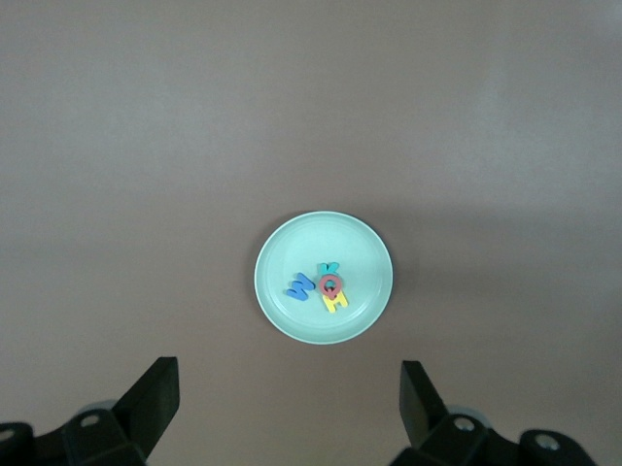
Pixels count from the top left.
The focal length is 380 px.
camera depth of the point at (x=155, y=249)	54.8 centimetres
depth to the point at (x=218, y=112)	51.8 centimetres
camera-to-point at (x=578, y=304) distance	60.4 centimetres
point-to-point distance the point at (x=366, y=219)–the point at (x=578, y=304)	37.8 centimetres
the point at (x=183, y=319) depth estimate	57.0 centimetres
